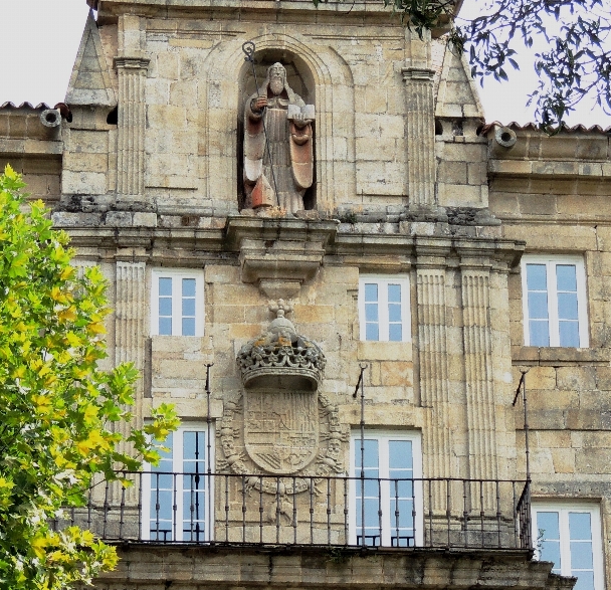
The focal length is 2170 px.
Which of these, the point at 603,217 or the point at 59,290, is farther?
the point at 603,217

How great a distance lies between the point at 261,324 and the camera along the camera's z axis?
78.8ft

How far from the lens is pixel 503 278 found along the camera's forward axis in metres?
24.6

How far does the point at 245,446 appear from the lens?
76.5ft

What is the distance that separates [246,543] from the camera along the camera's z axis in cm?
2240

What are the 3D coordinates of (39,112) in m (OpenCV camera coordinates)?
(-3.00, -2.07, 24.46)

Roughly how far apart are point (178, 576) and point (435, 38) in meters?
6.88

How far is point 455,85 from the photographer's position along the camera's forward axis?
83.1 ft

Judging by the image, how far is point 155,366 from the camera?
23663 millimetres

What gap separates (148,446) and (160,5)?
8.60 m

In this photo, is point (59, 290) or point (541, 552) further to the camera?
point (541, 552)

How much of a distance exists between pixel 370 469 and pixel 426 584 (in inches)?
64.5

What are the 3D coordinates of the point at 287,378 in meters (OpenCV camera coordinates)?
(-0.19, 0.90, 23.39)

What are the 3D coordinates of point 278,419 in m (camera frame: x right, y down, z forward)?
(-0.29, 1.35, 23.51)

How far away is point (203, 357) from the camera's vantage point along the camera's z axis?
23.8 metres

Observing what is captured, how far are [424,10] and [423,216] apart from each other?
9232 millimetres

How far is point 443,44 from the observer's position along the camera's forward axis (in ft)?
84.2

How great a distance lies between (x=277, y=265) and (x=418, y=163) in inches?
84.3

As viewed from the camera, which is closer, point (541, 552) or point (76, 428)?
point (76, 428)

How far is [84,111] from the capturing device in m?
24.6

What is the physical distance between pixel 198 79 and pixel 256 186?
151 centimetres
